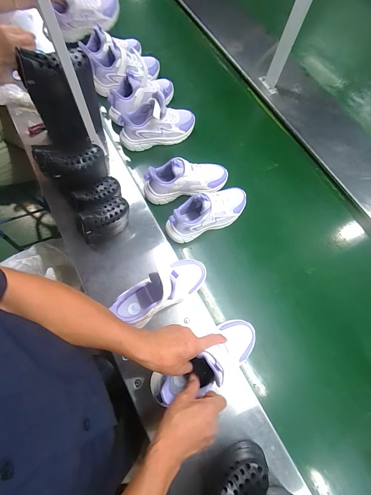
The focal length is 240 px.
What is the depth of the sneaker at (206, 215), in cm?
63.7
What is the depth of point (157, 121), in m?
0.684
